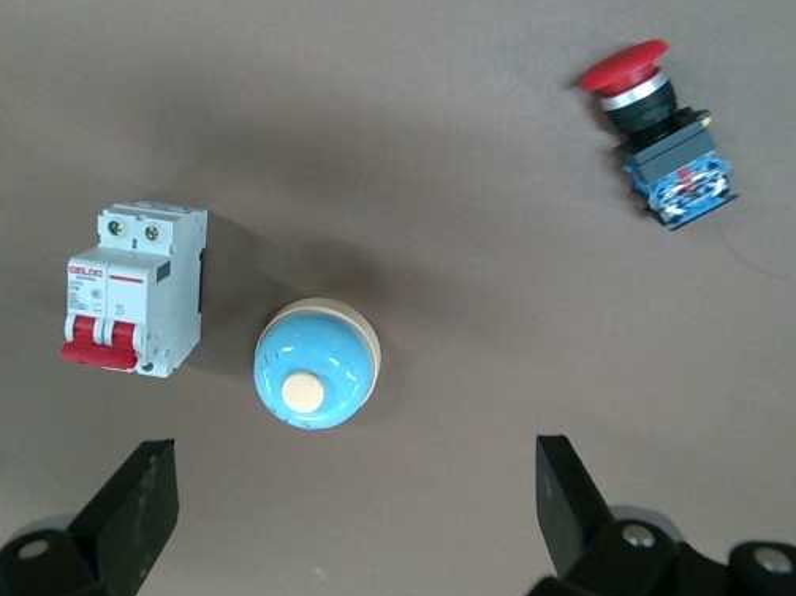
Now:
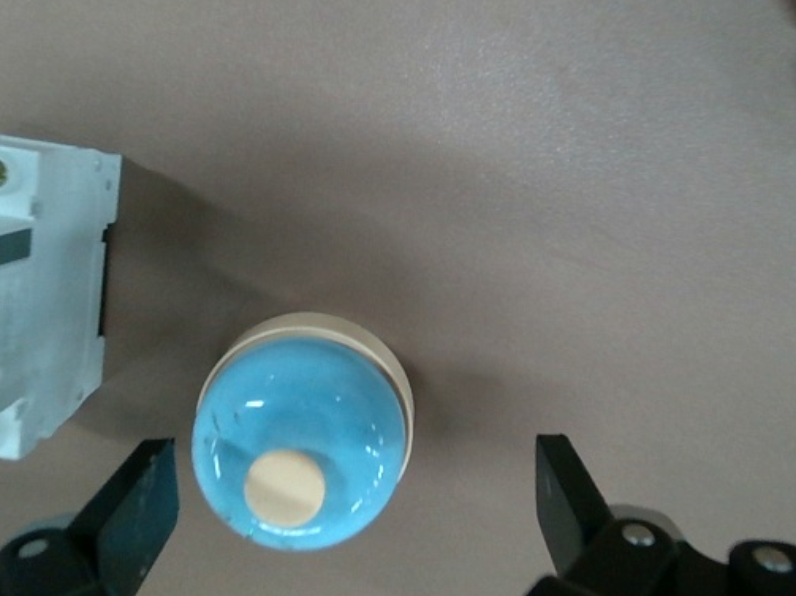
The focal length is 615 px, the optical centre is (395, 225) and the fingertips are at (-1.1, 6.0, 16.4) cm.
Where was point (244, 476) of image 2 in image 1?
[282, 386]
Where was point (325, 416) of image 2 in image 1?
[326, 356]
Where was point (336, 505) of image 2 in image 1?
[331, 403]
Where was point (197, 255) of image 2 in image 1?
[252, 265]
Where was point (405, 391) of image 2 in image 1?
[375, 344]
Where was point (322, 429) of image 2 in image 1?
[323, 363]
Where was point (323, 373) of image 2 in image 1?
[326, 333]
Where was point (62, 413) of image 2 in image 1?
[183, 355]
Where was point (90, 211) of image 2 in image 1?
[194, 244]
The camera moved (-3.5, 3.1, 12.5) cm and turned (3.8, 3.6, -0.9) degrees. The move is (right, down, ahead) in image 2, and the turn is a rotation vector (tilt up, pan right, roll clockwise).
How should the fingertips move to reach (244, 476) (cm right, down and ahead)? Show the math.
Same point in image 1: (282, 386)
Lens distortion: small
Without the rotation = (282, 386) rotated by (-3.8, -3.6, 0.9) degrees = (236, 431)
Disparity in y = 431 - 476 = -45 px
Pixels from centre = 431 - 225 = 206 px
Depth = (focal length * move down - pixels from centre * move ahead) / disparity = (615 * 3.1 - 206 * 12.5) / (-45) = (1906.5 - 2575) / (-45) = -668.5 / (-45) = 14.9 cm
Right of the camera = (x - centre x) * depth / focal length = (244 - 395) * 14.9 / 615 = -3.7 cm
Down from the camera = (y - centre y) * depth / focal length = (476 - 225) * 14.9 / 615 = 6.1 cm
From the fingertips = (right, down, depth) - fingertips = (-3.7, 6.1, 14.9) - (-1.1, 6.0, 16.4) = (-2.6, 0.1, -1.5) cm
Between the fingers? maybe
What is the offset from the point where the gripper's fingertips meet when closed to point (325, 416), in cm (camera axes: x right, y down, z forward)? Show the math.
Same point in image 1: (326, 356)
Lens distortion: too large to triangulate
Estimated depth ~ 15.5 cm
Right of the camera = (x - centre x) * depth / focal length = (325 - 395) * 15.5 / 615 = -1.8 cm
Down from the camera = (y - centre y) * depth / focal length = (416 - 225) * 15.5 / 615 = 4.8 cm
From the fingertips = (right, down, depth) - fingertips = (-1.8, 4.8, 15.5) - (-1.1, 6.0, 16.4) = (-0.7, -1.2, -0.9) cm
Between the fingers? maybe
